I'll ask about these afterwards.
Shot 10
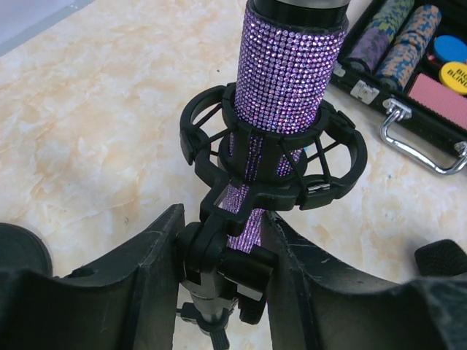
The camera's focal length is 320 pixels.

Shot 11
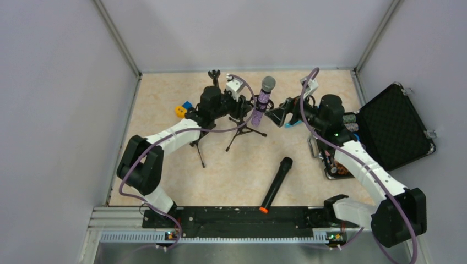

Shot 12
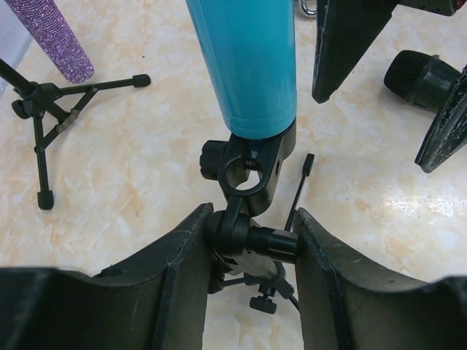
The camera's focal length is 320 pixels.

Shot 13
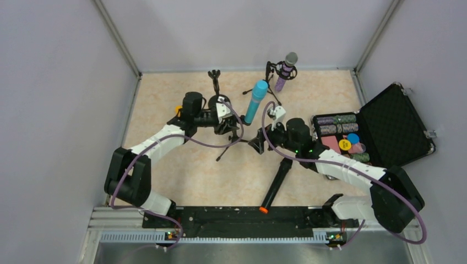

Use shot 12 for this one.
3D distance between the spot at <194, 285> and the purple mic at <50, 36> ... 35.9 cm.
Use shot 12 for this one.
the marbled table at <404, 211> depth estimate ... 28.4 cm.
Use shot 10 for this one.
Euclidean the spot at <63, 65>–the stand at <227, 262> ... 37.8 cm.
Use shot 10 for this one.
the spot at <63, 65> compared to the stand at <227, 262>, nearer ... The stand at <227, 262>.
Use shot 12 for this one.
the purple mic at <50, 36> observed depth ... 34.6 cm.
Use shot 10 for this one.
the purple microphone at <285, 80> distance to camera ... 12.4 cm.
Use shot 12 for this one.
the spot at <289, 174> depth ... 32.3 cm.
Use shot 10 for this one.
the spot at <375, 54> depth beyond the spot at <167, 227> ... 29.3 cm.
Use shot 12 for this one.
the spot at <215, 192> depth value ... 33.4 cm.
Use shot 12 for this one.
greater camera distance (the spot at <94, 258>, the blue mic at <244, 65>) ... The spot at <94, 258>.
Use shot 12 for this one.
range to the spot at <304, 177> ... 31.3 cm.
